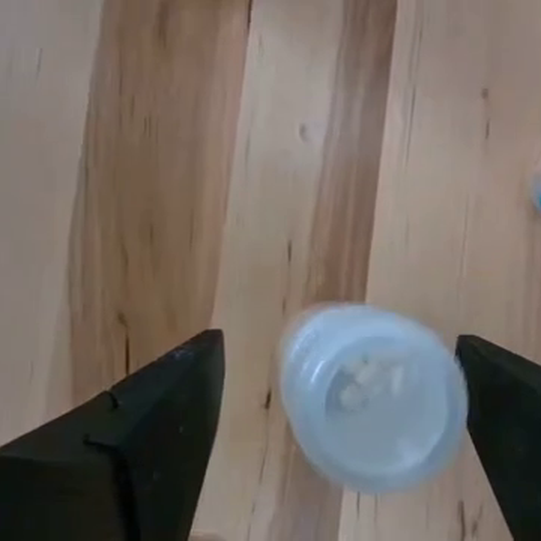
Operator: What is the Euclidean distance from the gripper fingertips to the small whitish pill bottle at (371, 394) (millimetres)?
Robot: About 25 mm
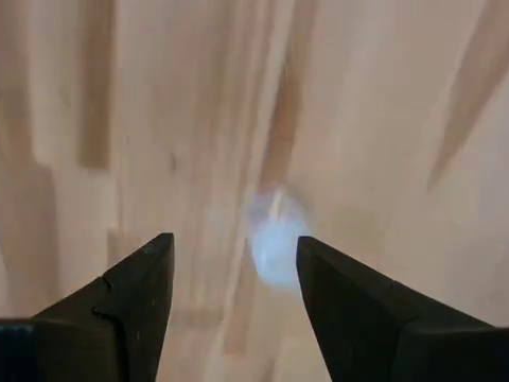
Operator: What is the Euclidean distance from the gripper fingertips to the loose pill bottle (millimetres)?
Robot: About 116 mm
